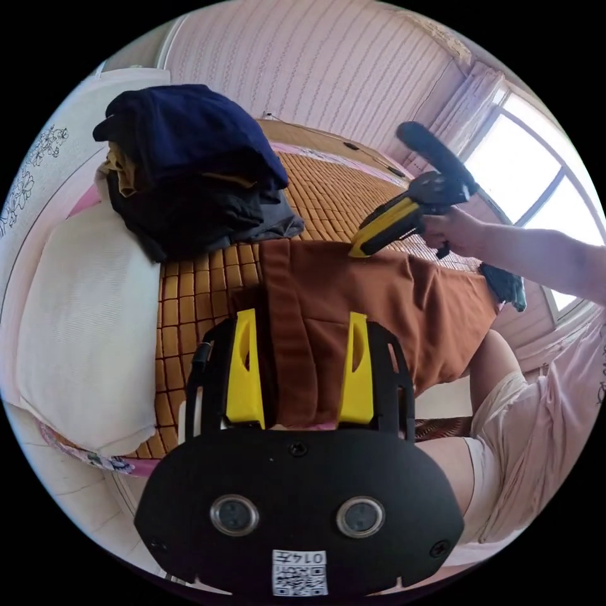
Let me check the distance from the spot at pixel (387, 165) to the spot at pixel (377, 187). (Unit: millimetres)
Looks like 1085 millimetres.
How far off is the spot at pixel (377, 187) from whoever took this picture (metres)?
About 0.864 metres.
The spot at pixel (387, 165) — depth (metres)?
The depth is 1.406 metres.
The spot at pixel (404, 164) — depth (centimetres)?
Roughly 205.7 centimetres.
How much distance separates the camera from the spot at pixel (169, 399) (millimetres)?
Depth: 208 millimetres.
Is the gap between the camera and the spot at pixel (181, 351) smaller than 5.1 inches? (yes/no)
No.
